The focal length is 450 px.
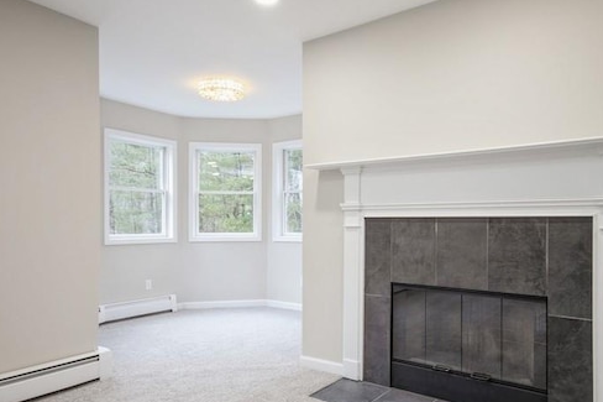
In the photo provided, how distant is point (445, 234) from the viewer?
291cm

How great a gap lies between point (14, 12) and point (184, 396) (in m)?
2.76

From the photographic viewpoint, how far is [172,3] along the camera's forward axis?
306 centimetres

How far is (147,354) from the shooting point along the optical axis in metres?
3.97

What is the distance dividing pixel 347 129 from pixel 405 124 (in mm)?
471

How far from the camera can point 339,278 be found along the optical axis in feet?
11.1

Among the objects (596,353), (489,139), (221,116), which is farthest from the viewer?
(221,116)

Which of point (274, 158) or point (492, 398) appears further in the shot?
point (274, 158)

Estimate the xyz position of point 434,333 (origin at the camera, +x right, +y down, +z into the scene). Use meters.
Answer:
(0.92, 0.91, 3.02)

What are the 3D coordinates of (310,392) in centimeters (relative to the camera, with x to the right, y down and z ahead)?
(7, 132, 303)

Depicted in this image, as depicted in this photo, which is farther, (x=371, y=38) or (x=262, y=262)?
(x=262, y=262)

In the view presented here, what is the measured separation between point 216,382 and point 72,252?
141 centimetres

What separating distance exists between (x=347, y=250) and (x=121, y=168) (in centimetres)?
352

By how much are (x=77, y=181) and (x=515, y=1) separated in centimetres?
316

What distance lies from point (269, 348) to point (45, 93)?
274 centimetres

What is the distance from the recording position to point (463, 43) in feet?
9.44

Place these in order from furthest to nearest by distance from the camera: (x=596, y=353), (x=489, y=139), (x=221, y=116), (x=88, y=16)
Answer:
(x=221, y=116) → (x=88, y=16) → (x=489, y=139) → (x=596, y=353)

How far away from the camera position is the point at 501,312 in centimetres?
274

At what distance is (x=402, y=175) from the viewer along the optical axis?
10.2ft

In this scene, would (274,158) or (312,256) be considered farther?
(274,158)

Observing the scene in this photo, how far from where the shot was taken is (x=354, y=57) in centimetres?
339

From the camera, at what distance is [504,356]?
8.89ft

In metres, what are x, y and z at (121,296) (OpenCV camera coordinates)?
(-2.19, 1.17, 5.47)
